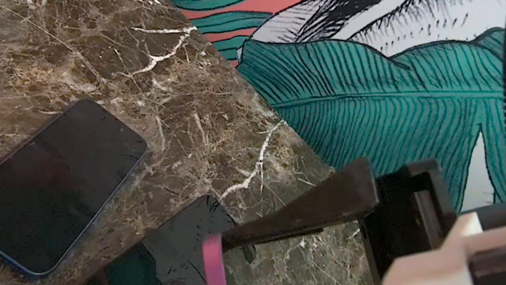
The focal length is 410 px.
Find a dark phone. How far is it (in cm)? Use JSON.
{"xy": [26, 212], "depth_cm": 27.0}
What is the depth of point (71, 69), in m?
0.39
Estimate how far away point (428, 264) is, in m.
0.10
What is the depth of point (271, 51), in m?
0.63
